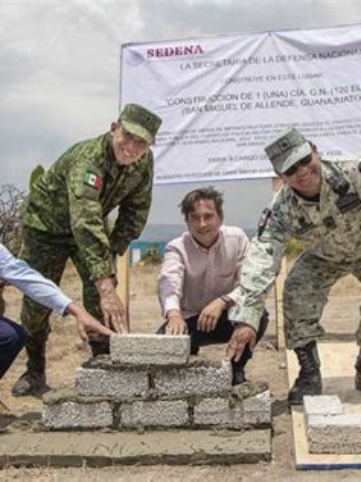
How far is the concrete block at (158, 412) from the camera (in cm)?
361.1
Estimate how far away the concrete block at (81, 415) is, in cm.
363.1
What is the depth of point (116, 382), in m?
3.600
